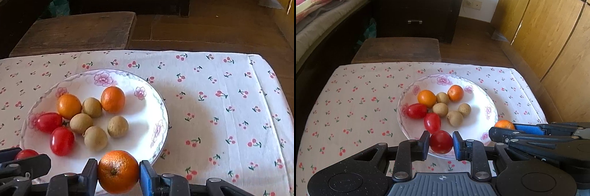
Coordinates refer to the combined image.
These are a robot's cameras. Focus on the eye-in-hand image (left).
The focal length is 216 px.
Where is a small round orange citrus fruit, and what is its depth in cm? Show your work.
Position in the image: (118, 172)
Endpoints: (116, 150), (120, 193)
Size in pixels = sqrt((120 - 116)**2 + (193 - 150)**2) = 43 px
Real size ~ 2.9 cm
Depth = focal length * real size / size in pixels = 216 * 2.9 / 43 = 14.6 cm
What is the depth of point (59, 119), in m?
0.272
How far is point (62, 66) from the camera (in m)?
0.381
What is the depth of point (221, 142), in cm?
24.1
